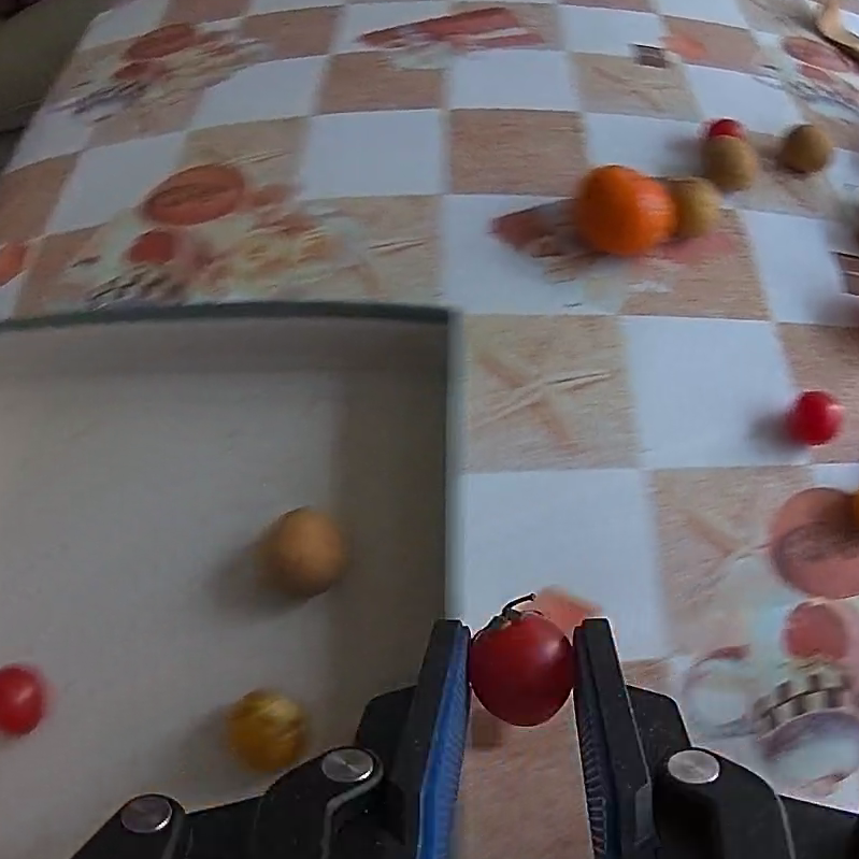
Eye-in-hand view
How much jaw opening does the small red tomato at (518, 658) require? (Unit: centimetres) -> Around 1.9 cm.
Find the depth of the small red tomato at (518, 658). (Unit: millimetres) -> Around 111 mm.
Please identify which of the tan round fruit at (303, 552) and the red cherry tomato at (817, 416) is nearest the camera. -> The tan round fruit.
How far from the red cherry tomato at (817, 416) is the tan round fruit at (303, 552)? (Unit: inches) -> Around 6.9 in.
